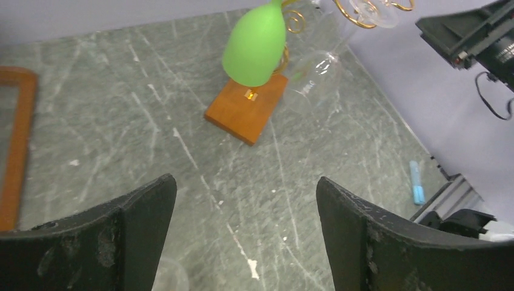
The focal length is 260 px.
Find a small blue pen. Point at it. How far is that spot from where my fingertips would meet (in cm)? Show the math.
Where the fingertips would meet: at (245, 178), depth ≈ 14.9 cm
Small blue pen: at (418, 193), depth ≈ 64.5 cm
Ahead = object depth - fingertip depth = 64.5 - 14.9 = 49.6 cm
Right of the fingertips ≈ 41.0 cm
Down from the fingertips ≈ 9.8 cm
Distance = √(ahead² + right² + down²) = √(49.6² + 41.0² + 9.8²) = 65.1 cm
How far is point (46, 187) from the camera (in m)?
0.411
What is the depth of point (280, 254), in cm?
48.8
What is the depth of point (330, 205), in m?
0.120
